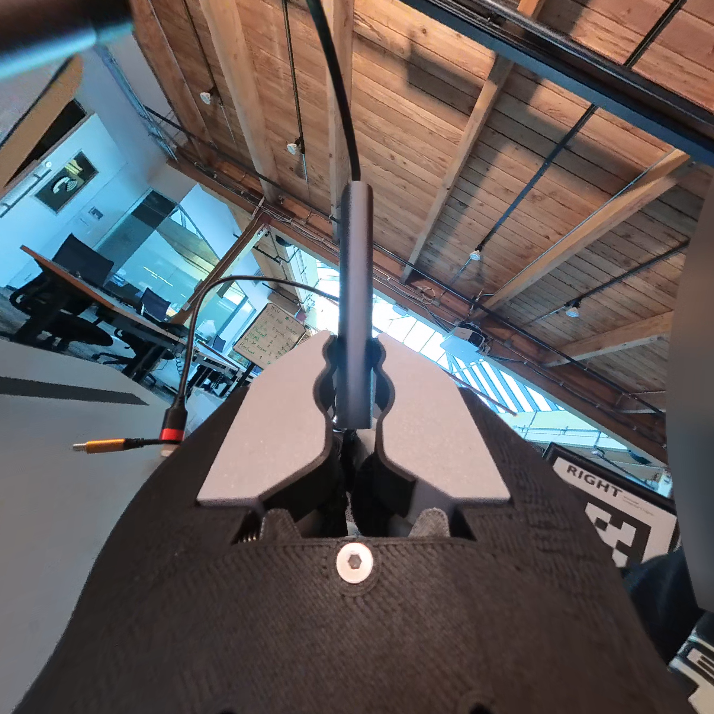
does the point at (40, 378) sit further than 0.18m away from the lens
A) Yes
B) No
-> A
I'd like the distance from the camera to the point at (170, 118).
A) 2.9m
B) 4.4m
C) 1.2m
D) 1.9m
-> B
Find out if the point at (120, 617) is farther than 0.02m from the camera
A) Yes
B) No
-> A
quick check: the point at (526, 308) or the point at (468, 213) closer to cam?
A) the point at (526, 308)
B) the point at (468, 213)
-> B
